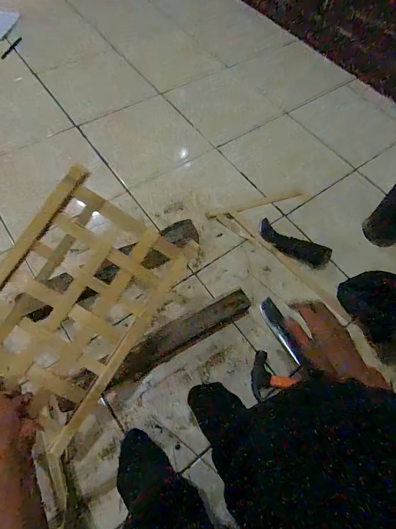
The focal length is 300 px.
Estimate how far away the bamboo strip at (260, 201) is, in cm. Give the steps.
Edges: (207, 217), (300, 191)
Real size ≈ 26.3 cm
Apparent size = √((300 - 207)² + (217 - 191)²) = 97 px
Depth = focal length · real size / apparent size = 300 · 26.3 / 97 = 81.3 cm
